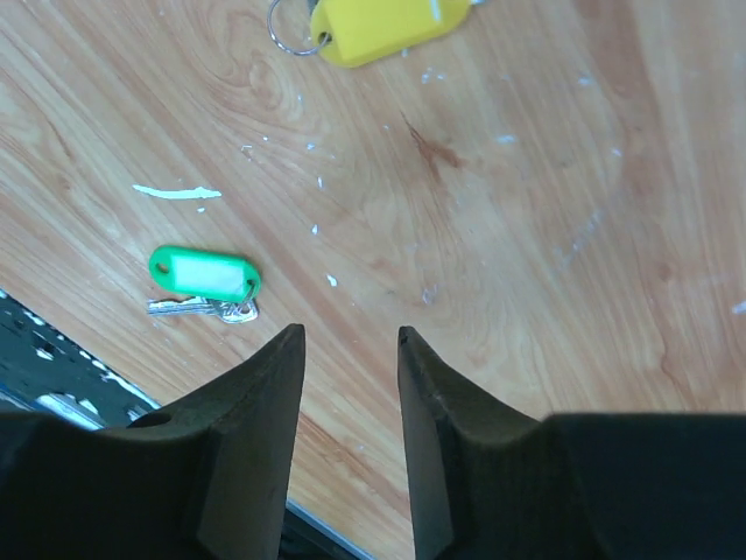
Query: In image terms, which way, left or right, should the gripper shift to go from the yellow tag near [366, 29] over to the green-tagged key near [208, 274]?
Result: left
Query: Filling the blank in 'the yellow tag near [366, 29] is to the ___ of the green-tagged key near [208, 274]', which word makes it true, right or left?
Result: right
